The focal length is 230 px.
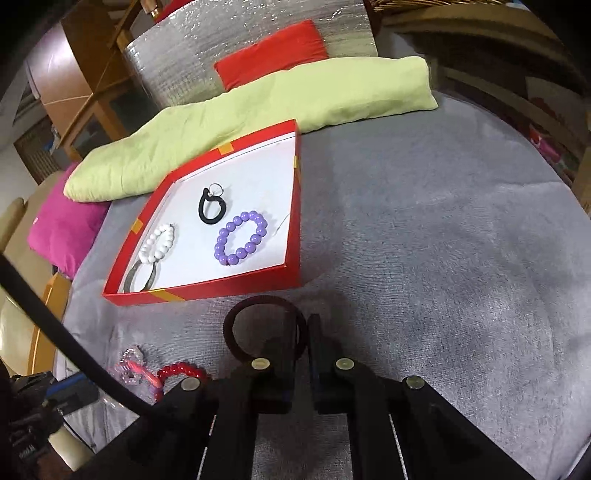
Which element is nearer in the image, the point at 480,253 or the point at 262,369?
the point at 262,369

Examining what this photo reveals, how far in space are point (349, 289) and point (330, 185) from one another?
0.12 metres

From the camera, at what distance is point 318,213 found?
0.21 meters

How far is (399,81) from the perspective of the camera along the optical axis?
0.815 feet

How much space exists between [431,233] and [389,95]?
26.0cm

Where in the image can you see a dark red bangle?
(236, 325)

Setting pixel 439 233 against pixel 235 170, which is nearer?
pixel 439 233

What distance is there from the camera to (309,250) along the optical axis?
18.4 cm

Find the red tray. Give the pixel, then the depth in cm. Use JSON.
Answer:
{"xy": [207, 292], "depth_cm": 17.4}

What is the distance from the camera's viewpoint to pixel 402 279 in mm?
147

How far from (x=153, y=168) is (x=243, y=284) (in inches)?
14.45

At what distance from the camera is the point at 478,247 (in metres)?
0.14

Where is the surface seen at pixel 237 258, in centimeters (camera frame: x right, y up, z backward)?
(-5.5, 0.2, -19.4)

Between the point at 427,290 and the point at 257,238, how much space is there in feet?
0.47

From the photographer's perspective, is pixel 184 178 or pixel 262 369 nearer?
pixel 262 369

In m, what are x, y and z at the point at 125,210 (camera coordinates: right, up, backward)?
(-0.423, 0.120, -0.421)

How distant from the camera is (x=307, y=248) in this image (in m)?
0.19

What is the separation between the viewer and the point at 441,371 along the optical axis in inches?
4.04

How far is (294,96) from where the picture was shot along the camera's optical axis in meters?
0.31
